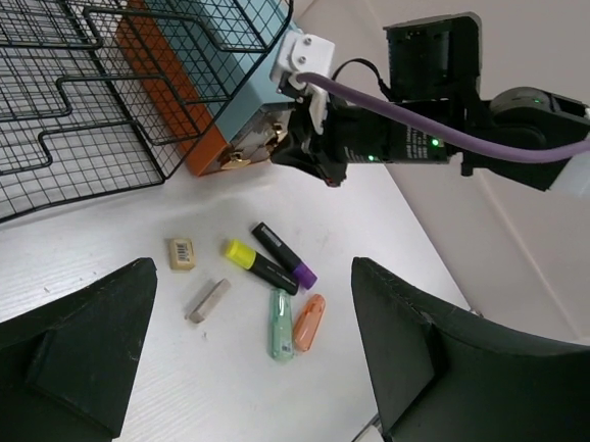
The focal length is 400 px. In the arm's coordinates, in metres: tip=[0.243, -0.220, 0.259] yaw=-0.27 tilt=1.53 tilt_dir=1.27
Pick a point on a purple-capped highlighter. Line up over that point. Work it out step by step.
Purple-capped highlighter: pixel (287, 257)
Going straight down, the gripper lands at: (77, 397)
Offset right in the picture ≈ 0.206 m
Offset up in the picture ≈ 0.192 m
Picture right, in the arm's axes = (cos(yaw), sin(yaw)) = (cos(-0.27), sin(-0.27)) = (0.964, -0.267)
Picture up, in the arm's axes = (-sin(yaw), cos(yaw)) = (0.267, 0.964)
Move = offset right · picture right + offset up · picture up = 0.206 · (0.964, -0.267) + 0.192 · (0.267, 0.964) = (0.250, 0.130) m
Goal = tip + move = (0.243, -0.220) + (0.250, 0.130) = (0.493, -0.090) m
Length of the move = √(0.250² + 0.130²) = 0.282 m
Already lined up (within 0.02 m)? 0.282 ≥ 0.02, so no
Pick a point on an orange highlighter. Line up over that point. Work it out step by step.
Orange highlighter: pixel (305, 329)
Going straight down, the gripper lands at: (77, 397)
Offset right in the picture ≈ 0.235 m
Offset up in the picture ≈ 0.104 m
Picture right, in the arm's axes = (cos(yaw), sin(yaw)) = (cos(-0.27), sin(-0.27)) = (0.964, -0.267)
Picture up, in the arm's axes = (-sin(yaw), cos(yaw)) = (0.267, 0.964)
Move = offset right · picture right + offset up · picture up = 0.235 · (0.964, -0.267) + 0.104 · (0.267, 0.964) = (0.254, 0.038) m
Goal = tip + move = (0.243, -0.220) + (0.254, 0.038) = (0.497, -0.182) m
Length of the move = √(0.254² + 0.038²) = 0.257 m
Already lined up (within 0.02 m)? 0.257 ≥ 0.02, so no
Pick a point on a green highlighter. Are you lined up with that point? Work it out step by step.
Green highlighter: pixel (280, 300)
Going straight down, the gripper lands at: (77, 397)
Offset right in the picture ≈ 0.199 m
Offset up in the picture ≈ 0.133 m
Picture right, in the arm's axes = (cos(yaw), sin(yaw)) = (cos(-0.27), sin(-0.27)) = (0.964, -0.267)
Picture up, in the arm's axes = (-sin(yaw), cos(yaw)) = (0.267, 0.964)
Move = offset right · picture right + offset up · picture up = 0.199 · (0.964, -0.267) + 0.133 · (0.267, 0.964) = (0.227, 0.075) m
Goal = tip + move = (0.243, -0.220) + (0.227, 0.075) = (0.470, -0.145) m
Length of the move = √(0.227² + 0.075²) = 0.239 m
Lined up (within 0.02 m)? 0.239 ≥ 0.02, so no
